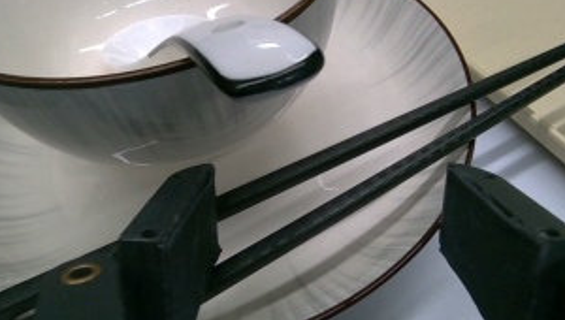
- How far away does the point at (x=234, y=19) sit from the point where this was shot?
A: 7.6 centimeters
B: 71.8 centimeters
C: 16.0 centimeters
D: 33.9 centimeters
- A
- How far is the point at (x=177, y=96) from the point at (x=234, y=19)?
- 2.4 centimeters
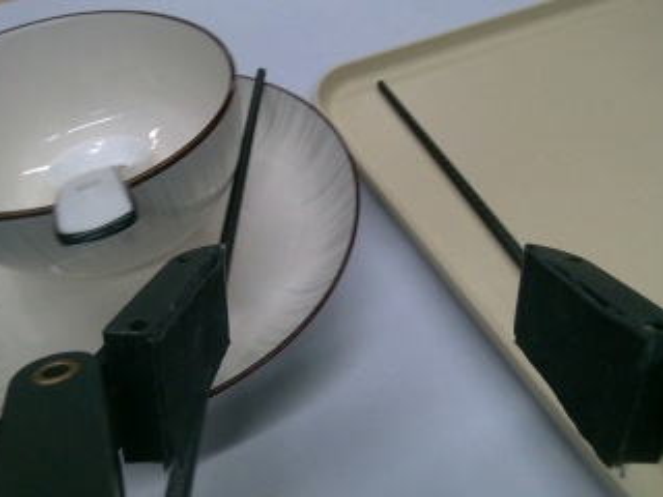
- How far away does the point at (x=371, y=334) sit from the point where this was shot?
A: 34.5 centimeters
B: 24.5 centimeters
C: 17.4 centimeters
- C
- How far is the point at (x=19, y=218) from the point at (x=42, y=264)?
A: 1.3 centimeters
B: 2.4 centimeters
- B
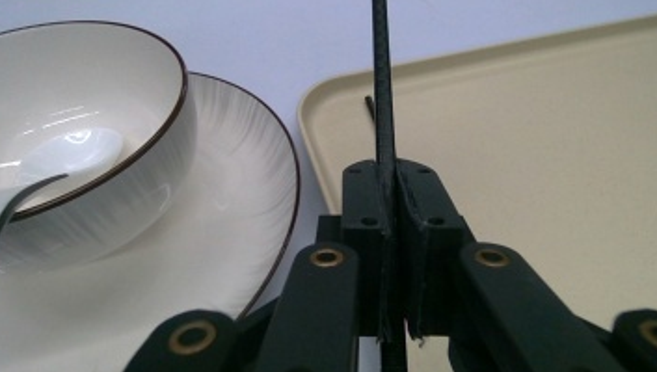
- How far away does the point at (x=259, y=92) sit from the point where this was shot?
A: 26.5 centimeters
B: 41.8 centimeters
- A
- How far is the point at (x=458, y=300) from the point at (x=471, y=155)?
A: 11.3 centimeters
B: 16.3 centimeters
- B
